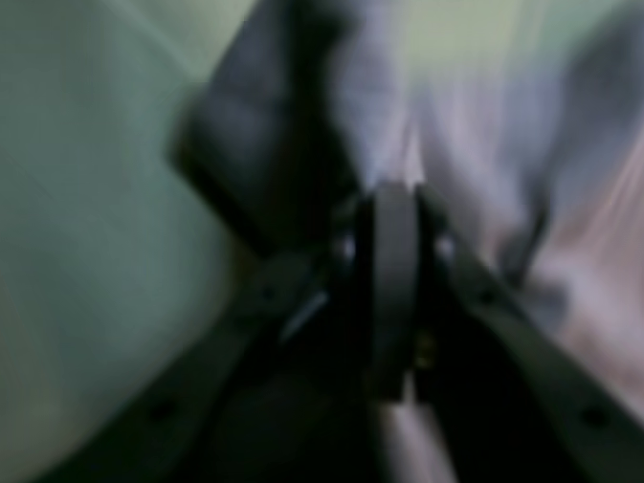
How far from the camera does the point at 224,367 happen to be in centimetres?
7.2

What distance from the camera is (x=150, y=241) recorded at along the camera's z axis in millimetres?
141

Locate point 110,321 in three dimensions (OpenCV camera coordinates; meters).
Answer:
(-0.053, 0.021, 0.139)

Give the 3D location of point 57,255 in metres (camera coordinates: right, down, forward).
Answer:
(-0.063, 0.004, 0.132)

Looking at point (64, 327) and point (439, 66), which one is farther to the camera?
point (439, 66)

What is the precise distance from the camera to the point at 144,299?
0.142m

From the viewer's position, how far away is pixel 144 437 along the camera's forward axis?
61 mm

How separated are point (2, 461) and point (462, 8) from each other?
0.186 metres

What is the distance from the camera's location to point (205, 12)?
13.8cm

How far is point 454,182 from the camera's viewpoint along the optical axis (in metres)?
0.172

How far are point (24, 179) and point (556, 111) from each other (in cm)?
17.6

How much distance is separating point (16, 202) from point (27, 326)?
0.097 feet

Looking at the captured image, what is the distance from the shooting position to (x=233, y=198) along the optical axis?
14.3 centimetres

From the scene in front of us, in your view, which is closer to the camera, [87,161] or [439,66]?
[87,161]

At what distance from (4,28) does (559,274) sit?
0.193 m

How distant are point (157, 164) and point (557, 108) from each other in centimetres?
14.7

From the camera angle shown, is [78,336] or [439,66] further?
[439,66]

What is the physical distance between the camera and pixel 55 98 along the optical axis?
0.126m

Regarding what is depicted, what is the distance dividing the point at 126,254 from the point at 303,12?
78mm

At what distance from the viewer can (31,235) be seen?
129mm

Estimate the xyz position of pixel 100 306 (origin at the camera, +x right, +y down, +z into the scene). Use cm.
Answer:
(-5.5, 1.7, 13.8)
